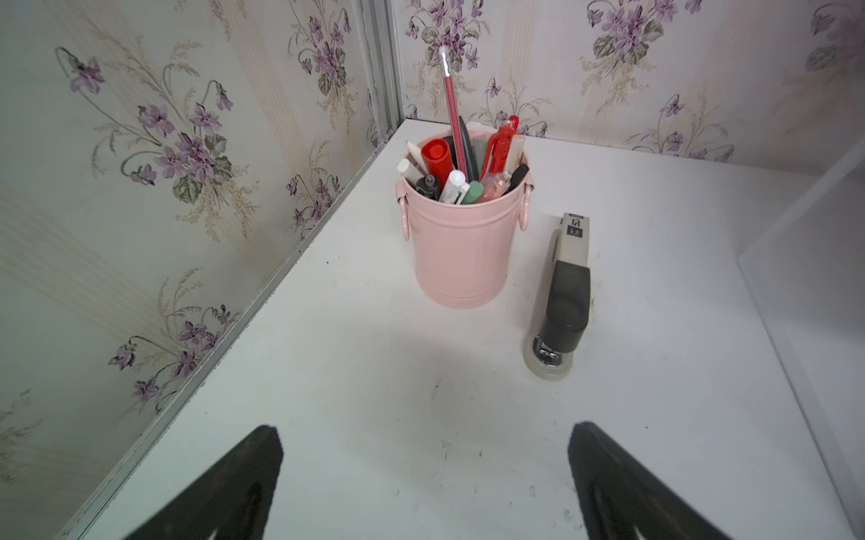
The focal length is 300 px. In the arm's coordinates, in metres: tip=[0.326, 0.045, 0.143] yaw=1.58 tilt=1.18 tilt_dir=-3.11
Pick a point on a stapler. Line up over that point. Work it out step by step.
Stapler: pixel (564, 289)
Where the gripper would land: (439, 492)
Gap right in the picture ≈ 0.095 m
Gap up in the picture ≈ 0.107 m
Picture right, in the arm's axes = (cos(yaw), sin(yaw)) = (cos(1.58), sin(1.58)) = (-0.009, 1.000)
Picture up, in the arm's axes = (-sin(yaw), cos(yaw)) = (-1.000, -0.009)
Move = gap right × picture right + gap up × picture up = 0.095 × (-0.009, 1.000) + 0.107 × (-1.000, -0.009) = (-0.108, 0.094) m
Target = tip + move = (0.326, 0.045) + (-0.108, 0.094) = (0.218, 0.139) m
Length of the move = √((-0.108)² + 0.094²) = 0.143 m
Already lined up (within 0.02 m)? 0.143 ≥ 0.02, so no
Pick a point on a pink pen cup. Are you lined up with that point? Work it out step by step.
Pink pen cup: pixel (460, 248)
Where the gripper would land: (439, 492)
Gap right in the picture ≈ 0.020 m
Gap up in the picture ≈ 0.130 m
Picture right, in the arm's axes = (cos(yaw), sin(yaw)) = (cos(1.58), sin(1.58)) = (-0.009, 1.000)
Picture up, in the arm's axes = (-sin(yaw), cos(yaw)) = (-1.000, -0.009)
Move = gap right × picture right + gap up × picture up = 0.020 × (-0.009, 1.000) + 0.130 × (-1.000, -0.009) = (-0.130, 0.019) m
Target = tip + move = (0.326, 0.045) + (-0.130, 0.019) = (0.196, 0.064) m
Length of the move = √((-0.130)² + 0.019²) = 0.131 m
Lined up (within 0.02 m)? 0.131 ≥ 0.02, so no
